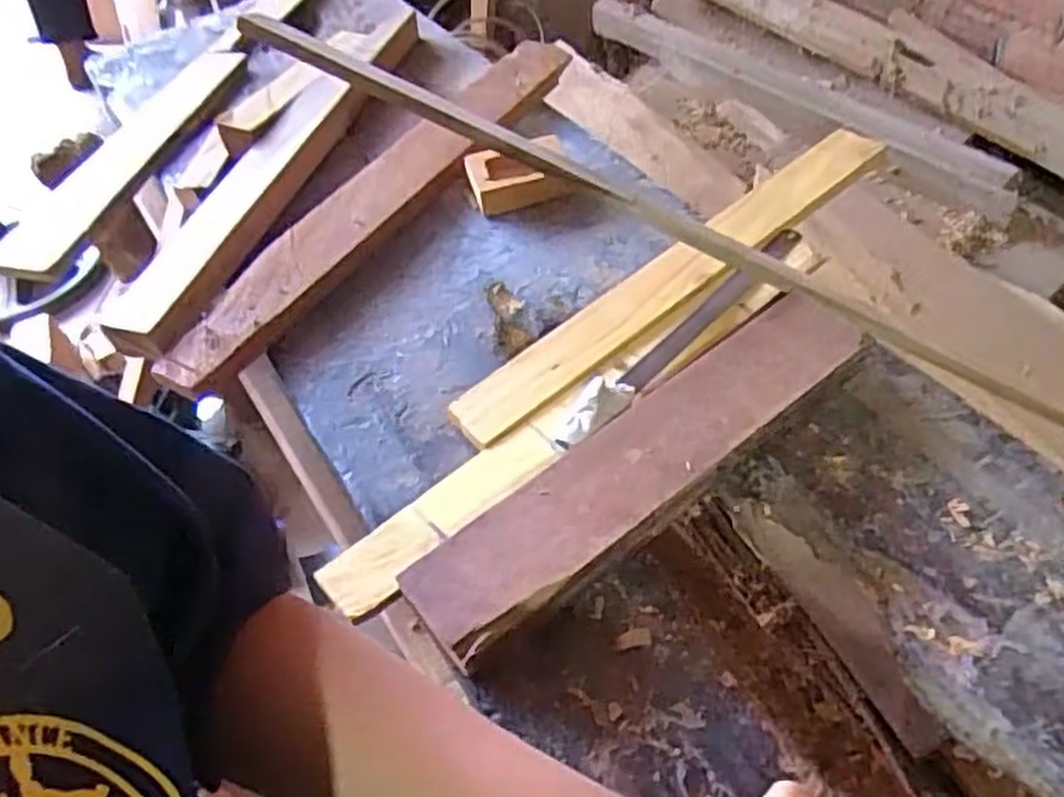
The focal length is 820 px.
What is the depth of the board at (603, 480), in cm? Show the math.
Edges: (425, 625), (847, 323)
Real span ≈ 33.7 cm
Apparent span = √((847 − 425)² + (625 − 323)²) = 519 px
Distance from the camera = focal length × real span / apparent span = 820 × 33.7 / 519 = 53.2 cm
